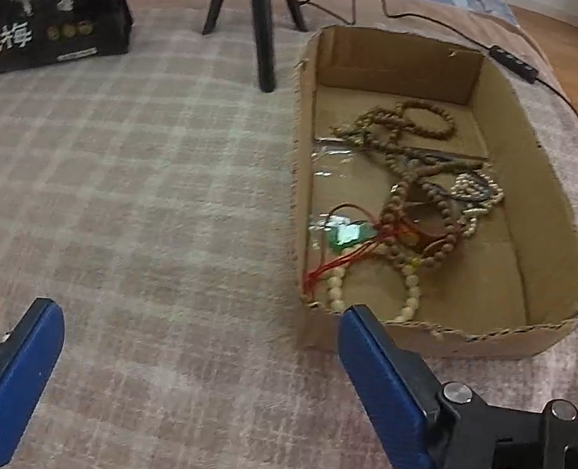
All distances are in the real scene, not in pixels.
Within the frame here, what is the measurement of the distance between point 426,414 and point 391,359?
0.061ft

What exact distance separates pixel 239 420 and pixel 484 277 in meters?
0.178

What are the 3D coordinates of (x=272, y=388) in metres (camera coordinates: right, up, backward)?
(-0.006, -0.084, -0.217)

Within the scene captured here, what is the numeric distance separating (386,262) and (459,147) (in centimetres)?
14.1

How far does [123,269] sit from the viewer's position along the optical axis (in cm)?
25.2

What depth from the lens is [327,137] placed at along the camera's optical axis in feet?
1.069

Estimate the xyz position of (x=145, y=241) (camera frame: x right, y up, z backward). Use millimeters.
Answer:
(-95, -5, -265)

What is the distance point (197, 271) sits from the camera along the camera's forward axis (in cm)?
25.5

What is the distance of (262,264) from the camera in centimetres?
26.2

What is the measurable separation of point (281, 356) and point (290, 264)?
6.1cm

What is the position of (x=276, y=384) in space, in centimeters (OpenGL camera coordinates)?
(-0.4, -8.2, -21.9)

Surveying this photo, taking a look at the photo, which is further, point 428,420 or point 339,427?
point 339,427

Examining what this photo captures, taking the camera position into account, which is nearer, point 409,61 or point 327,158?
point 327,158

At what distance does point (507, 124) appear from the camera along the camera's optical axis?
0.300 m

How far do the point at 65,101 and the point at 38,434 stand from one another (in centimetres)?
31.2

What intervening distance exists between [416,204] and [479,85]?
0.166m

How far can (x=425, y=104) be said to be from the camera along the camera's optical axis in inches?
13.98

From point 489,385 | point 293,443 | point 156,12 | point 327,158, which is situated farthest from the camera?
point 156,12

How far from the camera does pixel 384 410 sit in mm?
89

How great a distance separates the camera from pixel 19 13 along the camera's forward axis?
1.104ft

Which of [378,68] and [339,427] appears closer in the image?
[339,427]

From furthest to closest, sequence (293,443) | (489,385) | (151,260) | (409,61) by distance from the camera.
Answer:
(409,61), (151,260), (489,385), (293,443)

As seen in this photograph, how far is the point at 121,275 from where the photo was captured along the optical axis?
0.249m
